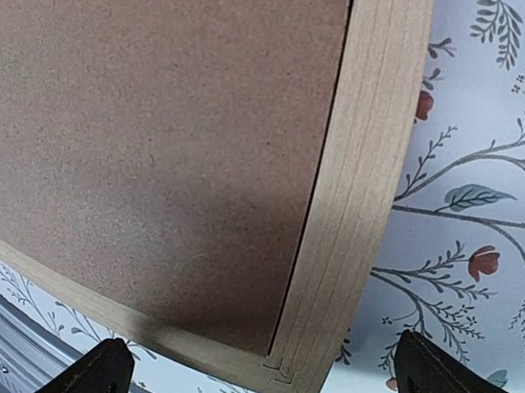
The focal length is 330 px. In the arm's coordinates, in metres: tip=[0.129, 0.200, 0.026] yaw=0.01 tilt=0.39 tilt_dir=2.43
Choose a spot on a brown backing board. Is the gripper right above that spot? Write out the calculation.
Brown backing board: pixel (138, 107)
Where the gripper would land: (261, 359)
Gap right in the image ≈ -0.029 m
Gap up in the image ≈ 0.076 m
Image right, in the arm's axes = (cos(yaw), sin(yaw)) = (cos(0.01), sin(0.01)) = (1.000, 0.010)
Image up, in the arm's axes = (-sin(yaw), cos(yaw)) = (-0.010, 1.000)
Move = gap right · image right + gap up · image up = -0.029 · (1.000, 0.010) + 0.076 · (-0.010, 1.000) = (-0.030, 0.076) m
Target = tip + move = (0.129, 0.200) + (-0.030, 0.076) = (0.099, 0.276) m
Distance to move = √((-0.030)² + 0.076²) = 0.082 m
Lined up (within 0.02 m)? 0.082 ≥ 0.02, so no
